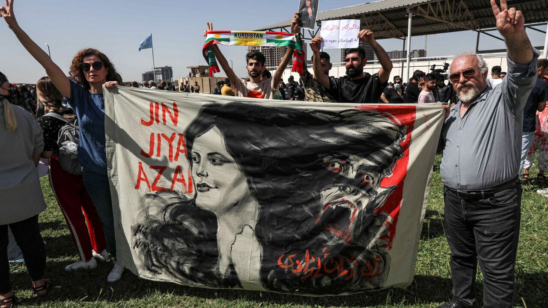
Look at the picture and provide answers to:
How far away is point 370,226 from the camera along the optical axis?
2.44 metres

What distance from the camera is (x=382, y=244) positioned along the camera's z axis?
8.04ft

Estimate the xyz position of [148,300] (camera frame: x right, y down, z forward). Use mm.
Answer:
(-1007, 1175, 2711)

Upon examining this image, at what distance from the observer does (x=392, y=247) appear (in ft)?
8.08

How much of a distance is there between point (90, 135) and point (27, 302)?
142 cm

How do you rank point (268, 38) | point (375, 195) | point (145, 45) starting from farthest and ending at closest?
point (145, 45)
point (268, 38)
point (375, 195)

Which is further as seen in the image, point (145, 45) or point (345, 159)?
point (145, 45)

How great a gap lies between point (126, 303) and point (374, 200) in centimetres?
209

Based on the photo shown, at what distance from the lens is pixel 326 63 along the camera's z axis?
3941mm

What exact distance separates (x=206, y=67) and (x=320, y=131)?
25790 millimetres

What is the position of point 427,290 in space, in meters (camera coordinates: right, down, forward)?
(1.27, 1.12, 2.78)

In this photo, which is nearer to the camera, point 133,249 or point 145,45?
point 133,249

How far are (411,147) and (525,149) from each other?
3.90 meters

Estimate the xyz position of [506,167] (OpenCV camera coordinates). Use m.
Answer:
(1.39, 0.08, 2.03)

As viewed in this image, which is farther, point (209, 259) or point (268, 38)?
point (268, 38)

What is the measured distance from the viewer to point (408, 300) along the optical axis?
265 centimetres

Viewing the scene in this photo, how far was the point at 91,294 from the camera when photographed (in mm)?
2822

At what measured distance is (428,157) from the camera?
237 centimetres

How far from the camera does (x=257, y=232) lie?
2.58 meters

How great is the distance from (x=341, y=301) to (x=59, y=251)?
3027 mm

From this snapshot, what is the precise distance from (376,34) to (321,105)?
1790 centimetres

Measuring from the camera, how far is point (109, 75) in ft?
9.78

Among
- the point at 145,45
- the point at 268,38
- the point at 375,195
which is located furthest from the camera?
the point at 145,45
